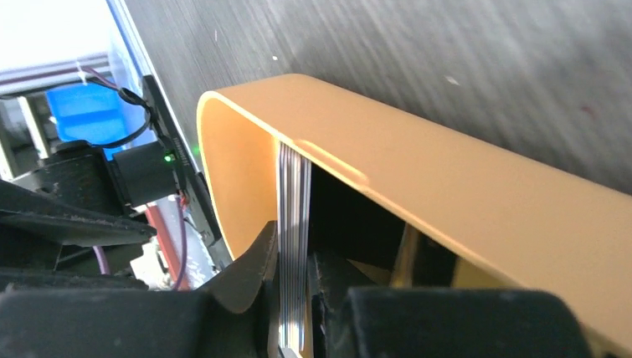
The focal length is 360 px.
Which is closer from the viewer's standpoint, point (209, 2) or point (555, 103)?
point (555, 103)

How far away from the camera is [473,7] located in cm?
8.7

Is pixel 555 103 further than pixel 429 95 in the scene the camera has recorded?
No

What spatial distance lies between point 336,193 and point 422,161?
46 millimetres

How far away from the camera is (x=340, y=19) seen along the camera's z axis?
12.5 centimetres

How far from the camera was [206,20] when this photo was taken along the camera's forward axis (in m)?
0.22

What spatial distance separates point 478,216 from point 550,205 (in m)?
0.02

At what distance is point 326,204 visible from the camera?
12.6 centimetres

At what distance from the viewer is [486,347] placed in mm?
31

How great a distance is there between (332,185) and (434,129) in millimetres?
39

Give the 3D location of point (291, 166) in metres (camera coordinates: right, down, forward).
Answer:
(-0.007, -0.003, 0.101)

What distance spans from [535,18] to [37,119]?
166.19 inches

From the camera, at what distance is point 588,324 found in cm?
4.9

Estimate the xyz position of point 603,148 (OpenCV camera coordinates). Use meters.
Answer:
(0.058, -0.006, 0.075)

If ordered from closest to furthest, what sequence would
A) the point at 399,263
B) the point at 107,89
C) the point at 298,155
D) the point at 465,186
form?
the point at 465,186 → the point at 298,155 → the point at 399,263 → the point at 107,89

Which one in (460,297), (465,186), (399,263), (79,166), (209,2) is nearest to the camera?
(460,297)

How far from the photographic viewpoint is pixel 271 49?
0.17 meters

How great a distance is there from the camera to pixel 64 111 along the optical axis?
2.084 feet

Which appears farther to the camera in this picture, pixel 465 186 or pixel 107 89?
pixel 107 89

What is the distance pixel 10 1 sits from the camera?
464 mm

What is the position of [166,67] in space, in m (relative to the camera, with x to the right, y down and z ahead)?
(-0.143, -0.106, 0.339)

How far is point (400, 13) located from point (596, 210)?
0.228 ft

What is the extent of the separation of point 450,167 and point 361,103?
0.144 feet
